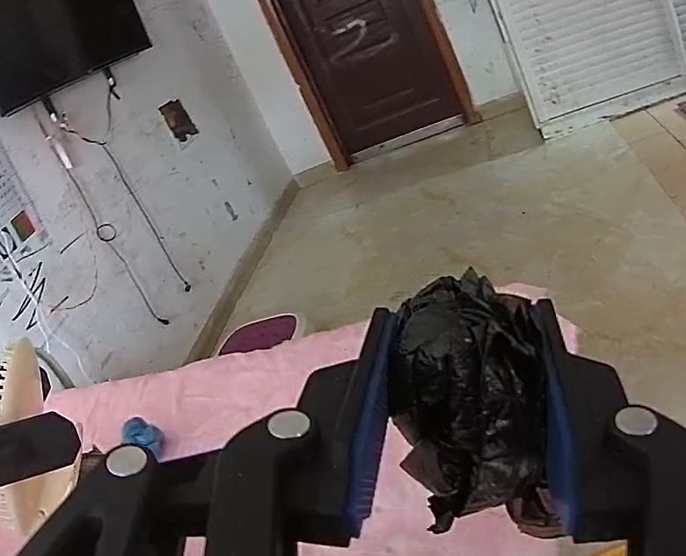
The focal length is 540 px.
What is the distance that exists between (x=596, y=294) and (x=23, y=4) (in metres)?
2.023

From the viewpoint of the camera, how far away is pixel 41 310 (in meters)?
1.420

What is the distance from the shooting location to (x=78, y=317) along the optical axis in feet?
5.075

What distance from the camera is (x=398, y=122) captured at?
2969 millimetres

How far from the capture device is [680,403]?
3.138 ft

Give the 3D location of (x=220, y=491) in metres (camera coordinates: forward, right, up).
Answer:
(0.072, -0.018, -0.031)

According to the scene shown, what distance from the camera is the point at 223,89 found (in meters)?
2.715

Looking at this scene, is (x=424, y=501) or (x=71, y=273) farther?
(x=71, y=273)

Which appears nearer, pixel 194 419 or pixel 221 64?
pixel 194 419

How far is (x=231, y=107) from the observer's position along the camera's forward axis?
2.761 m

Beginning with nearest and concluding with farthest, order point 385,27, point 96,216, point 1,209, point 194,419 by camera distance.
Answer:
point 194,419
point 1,209
point 96,216
point 385,27

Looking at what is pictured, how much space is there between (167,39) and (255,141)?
80.4 cm

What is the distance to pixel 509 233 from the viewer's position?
1.812 m

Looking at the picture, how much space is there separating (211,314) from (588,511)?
2198 mm

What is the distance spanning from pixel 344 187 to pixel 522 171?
1.070m

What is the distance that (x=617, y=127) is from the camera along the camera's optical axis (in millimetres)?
2033

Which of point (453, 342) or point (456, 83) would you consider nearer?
point (453, 342)

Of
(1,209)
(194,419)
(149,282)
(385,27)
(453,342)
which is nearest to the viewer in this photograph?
(453,342)

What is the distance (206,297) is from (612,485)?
2.196 metres

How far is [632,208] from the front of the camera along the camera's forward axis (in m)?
1.561

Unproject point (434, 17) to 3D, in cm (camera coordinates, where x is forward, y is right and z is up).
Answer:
(258.0, 44.6, 137.1)

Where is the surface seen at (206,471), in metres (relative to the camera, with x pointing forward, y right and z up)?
(0.084, -0.023, -0.032)

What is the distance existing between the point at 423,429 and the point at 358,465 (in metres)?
0.024
